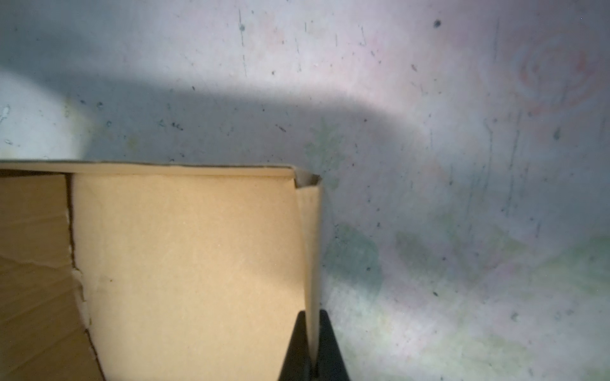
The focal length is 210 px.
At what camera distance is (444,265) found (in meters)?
0.115

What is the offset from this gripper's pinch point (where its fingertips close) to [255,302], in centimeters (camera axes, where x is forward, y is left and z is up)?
(3.0, 3.1, -0.5)

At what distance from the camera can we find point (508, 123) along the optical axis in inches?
4.09

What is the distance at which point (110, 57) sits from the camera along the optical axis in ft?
0.398

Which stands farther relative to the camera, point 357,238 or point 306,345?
point 357,238

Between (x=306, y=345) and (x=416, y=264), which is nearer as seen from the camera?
(x=306, y=345)

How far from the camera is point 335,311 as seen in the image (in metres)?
0.124

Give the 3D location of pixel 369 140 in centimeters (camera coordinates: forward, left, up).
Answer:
(11.2, -3.1, 2.9)

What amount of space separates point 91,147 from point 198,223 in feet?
0.266

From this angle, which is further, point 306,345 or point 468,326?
point 468,326

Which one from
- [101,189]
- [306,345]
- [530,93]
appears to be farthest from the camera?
[101,189]

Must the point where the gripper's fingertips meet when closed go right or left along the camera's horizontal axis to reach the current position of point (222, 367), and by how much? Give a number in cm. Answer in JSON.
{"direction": "left", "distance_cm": 5.4}

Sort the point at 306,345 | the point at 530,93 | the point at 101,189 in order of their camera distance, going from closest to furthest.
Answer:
1. the point at 306,345
2. the point at 530,93
3. the point at 101,189

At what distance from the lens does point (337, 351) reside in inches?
2.80

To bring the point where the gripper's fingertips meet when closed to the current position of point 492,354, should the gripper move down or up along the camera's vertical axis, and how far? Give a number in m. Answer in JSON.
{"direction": "down", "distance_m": 0.029}

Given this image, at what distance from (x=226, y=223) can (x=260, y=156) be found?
0.039 m

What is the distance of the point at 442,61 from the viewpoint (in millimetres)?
104

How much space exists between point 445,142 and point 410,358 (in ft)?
0.372

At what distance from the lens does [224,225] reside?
0.391 ft

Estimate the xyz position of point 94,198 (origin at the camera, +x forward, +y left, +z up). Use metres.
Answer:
(0.125, 0.126, 0.000)

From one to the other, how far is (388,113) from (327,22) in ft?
0.172

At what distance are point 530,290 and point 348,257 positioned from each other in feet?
0.312

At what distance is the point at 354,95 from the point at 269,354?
5.73 inches

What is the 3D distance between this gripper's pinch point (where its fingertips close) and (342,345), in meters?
0.048

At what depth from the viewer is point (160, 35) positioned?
0.117 m

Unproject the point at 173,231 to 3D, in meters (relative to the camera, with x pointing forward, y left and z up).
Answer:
(0.123, 0.079, -0.017)

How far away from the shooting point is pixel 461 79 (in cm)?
10.4
